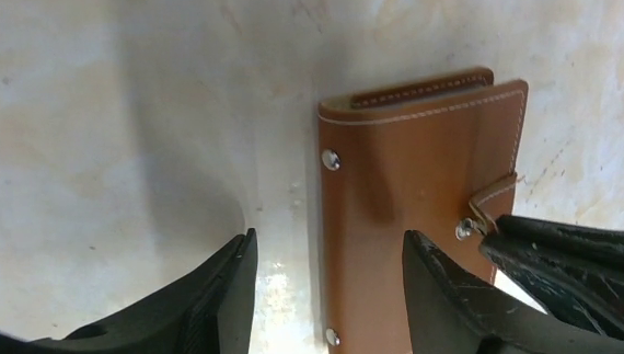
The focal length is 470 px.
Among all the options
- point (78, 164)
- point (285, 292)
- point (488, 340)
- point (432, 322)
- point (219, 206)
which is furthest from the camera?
point (285, 292)

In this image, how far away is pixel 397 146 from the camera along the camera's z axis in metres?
0.147

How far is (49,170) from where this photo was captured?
0.119m

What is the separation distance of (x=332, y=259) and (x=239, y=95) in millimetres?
63

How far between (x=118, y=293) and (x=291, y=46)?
0.288ft

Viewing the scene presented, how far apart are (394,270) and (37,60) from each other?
4.93 inches

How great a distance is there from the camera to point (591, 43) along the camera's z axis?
188 mm

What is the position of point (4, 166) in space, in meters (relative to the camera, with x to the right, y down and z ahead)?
(-0.073, -0.003, 0.114)

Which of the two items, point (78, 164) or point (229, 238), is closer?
point (78, 164)

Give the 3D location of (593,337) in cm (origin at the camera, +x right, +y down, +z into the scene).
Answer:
(4.2, 2.4, 6.8)

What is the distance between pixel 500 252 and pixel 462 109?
0.049 m

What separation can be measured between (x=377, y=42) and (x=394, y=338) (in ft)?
0.373

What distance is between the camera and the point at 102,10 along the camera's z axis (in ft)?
0.362

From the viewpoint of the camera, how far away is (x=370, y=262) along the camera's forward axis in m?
0.163

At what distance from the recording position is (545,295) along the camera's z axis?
14.4 centimetres

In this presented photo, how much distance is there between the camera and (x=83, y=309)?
0.453 ft

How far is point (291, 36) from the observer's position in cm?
13.3

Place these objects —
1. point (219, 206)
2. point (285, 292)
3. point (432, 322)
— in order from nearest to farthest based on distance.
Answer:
1. point (432, 322)
2. point (219, 206)
3. point (285, 292)

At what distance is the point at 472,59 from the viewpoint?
0.164 metres

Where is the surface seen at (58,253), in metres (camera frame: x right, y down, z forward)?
(-0.068, 0.021, 0.128)

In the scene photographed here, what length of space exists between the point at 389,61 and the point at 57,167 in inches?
3.90

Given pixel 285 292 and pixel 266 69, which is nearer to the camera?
pixel 266 69

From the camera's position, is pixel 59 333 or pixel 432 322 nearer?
pixel 432 322
